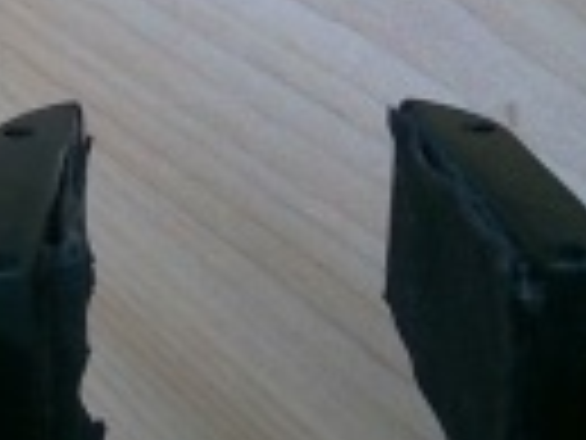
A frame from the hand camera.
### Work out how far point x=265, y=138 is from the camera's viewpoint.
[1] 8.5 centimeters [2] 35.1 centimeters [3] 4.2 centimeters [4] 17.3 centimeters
[4] 17.3 centimeters

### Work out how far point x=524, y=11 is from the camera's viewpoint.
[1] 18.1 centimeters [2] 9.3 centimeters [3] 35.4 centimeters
[1] 18.1 centimeters

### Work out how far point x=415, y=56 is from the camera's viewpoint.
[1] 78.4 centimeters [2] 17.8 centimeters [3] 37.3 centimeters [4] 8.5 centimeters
[2] 17.8 centimeters

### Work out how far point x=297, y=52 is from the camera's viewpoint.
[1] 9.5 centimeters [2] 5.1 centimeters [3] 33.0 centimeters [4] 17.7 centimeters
[4] 17.7 centimeters

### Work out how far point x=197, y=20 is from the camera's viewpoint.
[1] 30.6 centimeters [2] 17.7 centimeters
[2] 17.7 centimeters

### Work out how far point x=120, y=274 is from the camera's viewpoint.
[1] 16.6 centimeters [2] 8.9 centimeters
[1] 16.6 centimeters

